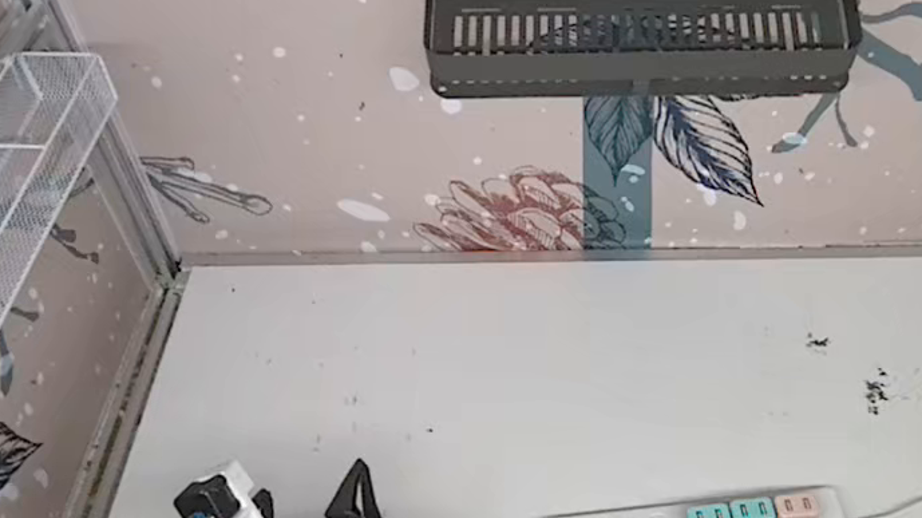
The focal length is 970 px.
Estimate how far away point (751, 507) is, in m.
0.919
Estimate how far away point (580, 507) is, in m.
0.991
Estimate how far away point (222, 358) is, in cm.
114.7
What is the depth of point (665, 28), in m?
1.078
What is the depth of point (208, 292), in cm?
121.9
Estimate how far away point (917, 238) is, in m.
1.266
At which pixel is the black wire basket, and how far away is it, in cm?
(501, 26), 95.6 cm
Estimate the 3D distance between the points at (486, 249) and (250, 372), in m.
0.331
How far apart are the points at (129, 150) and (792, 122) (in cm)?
78.1
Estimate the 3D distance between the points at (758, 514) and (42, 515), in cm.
74.8
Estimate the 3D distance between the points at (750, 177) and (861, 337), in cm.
24.1
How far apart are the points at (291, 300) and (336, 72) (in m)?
0.294
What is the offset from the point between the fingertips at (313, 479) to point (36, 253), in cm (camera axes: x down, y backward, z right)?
-18.9, 0.3, -23.1
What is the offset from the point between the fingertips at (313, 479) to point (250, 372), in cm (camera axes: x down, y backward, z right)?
-7.8, -32.9, -16.3
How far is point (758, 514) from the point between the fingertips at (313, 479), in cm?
40.6
